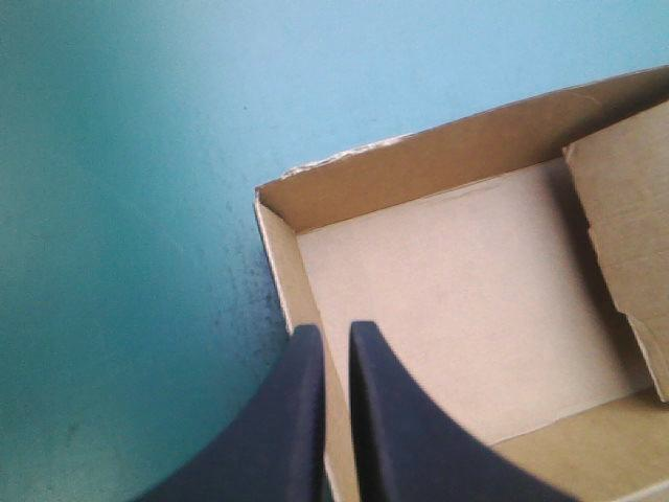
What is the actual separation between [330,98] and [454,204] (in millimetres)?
127

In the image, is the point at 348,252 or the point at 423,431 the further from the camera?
the point at 348,252

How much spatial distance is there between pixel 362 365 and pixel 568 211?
344 mm

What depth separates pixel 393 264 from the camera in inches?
14.61

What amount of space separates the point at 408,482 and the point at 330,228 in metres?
0.314

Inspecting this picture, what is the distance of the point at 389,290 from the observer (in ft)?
1.205

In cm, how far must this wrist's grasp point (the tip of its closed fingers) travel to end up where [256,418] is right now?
4.3

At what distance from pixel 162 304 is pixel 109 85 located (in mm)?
173

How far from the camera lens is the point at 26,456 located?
0.338 meters

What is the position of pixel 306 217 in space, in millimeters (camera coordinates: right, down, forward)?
(-15, -5, 335)

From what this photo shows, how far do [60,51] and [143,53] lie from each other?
0.062m

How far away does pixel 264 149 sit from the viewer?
0.394 meters

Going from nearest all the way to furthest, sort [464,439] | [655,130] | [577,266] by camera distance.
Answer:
[464,439] < [655,130] < [577,266]

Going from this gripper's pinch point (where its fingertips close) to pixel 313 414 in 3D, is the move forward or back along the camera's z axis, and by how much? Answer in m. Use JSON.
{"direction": "back", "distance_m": 0.035}

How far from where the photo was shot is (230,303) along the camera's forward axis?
1.210 ft

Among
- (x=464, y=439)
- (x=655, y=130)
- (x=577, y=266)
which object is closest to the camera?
(x=464, y=439)

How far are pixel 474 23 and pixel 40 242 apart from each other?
0.374m

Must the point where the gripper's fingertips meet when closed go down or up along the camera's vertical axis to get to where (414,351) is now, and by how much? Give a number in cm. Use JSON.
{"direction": "down", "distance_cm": 5.6}

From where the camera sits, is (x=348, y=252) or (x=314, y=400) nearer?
(x=314, y=400)

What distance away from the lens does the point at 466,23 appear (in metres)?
0.429

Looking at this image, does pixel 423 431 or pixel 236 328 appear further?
pixel 236 328

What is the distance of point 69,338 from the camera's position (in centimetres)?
35.6

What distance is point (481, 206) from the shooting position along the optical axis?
0.385m

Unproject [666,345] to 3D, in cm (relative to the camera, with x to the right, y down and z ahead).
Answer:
(19.1, 6.8, 29.6)

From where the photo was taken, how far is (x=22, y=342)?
13.90 inches

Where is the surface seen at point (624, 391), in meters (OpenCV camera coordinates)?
(0.202, 0.114, 0.359)

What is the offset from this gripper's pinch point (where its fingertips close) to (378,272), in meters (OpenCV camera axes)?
(0.033, 0.002, 0.249)
